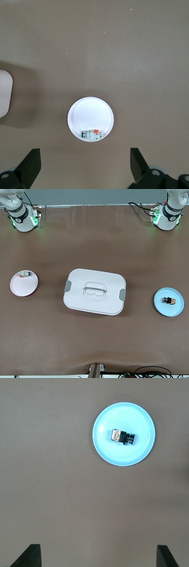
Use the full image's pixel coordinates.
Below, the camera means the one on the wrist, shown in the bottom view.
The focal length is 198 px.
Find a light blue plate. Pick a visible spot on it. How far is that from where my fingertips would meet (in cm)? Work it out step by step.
Where the fingertips would meet: pixel (99, 555), depth ~ 16.4 cm
Light blue plate: pixel (105, 451), depth ~ 60.7 cm
Ahead = object depth - fingertip depth = 60.7 - 16.4 = 44.3 cm
Right of the fingertips ~ -0.8 cm
Down from the fingertips ~ -15.4 cm
Distance = sqrt(ahead**2 + right**2 + down**2) = sqrt(44.3**2 + (-0.8)**2 + (-15.4)**2) = 46.9 cm
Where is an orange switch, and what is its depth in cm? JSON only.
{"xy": [123, 436], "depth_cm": 57.4}
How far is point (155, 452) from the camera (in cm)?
60.9
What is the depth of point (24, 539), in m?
0.69
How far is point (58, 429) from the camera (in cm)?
60.7
